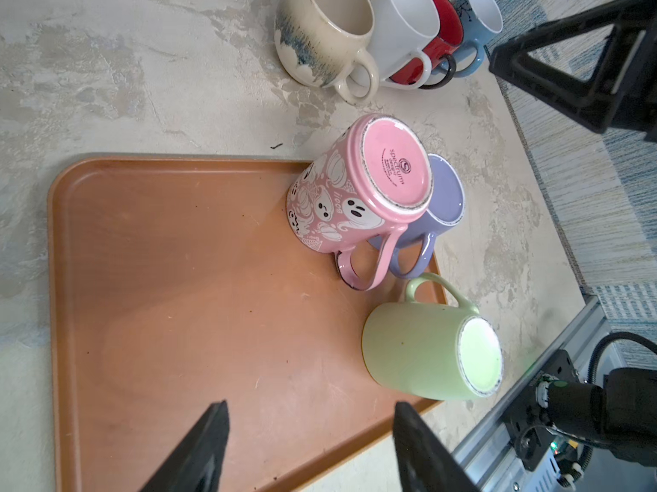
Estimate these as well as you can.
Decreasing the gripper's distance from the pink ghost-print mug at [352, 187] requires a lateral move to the right.
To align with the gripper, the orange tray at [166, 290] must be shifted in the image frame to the right.
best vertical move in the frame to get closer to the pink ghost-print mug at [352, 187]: up
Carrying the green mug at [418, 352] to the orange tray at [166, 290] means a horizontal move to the left in the frame.
